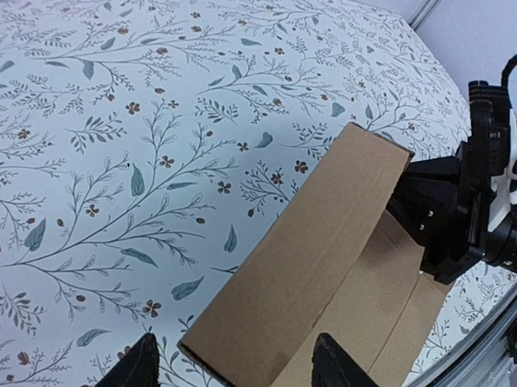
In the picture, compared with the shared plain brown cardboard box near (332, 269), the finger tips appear lower.
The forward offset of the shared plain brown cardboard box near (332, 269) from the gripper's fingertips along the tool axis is 0.054 meters.
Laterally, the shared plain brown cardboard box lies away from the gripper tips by 0.049 meters to the right.
